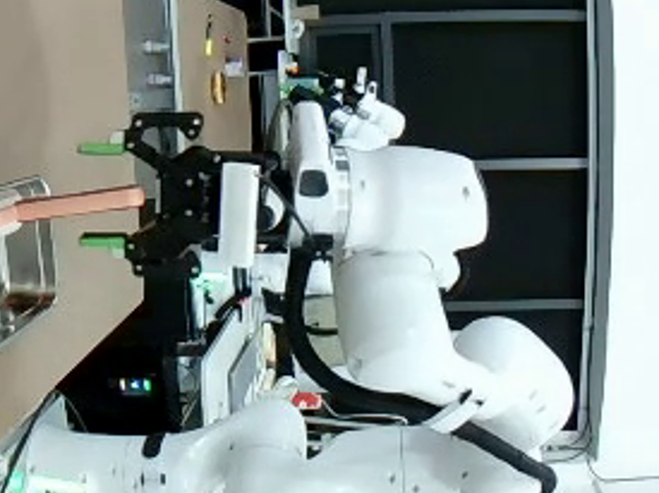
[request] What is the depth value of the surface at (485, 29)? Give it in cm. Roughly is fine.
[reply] 426
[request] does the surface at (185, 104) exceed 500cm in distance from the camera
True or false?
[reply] False
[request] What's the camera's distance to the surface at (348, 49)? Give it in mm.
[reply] 4338
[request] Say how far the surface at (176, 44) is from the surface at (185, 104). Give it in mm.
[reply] 155
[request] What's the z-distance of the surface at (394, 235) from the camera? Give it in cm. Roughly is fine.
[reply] 73
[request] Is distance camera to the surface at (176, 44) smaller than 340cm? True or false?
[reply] True
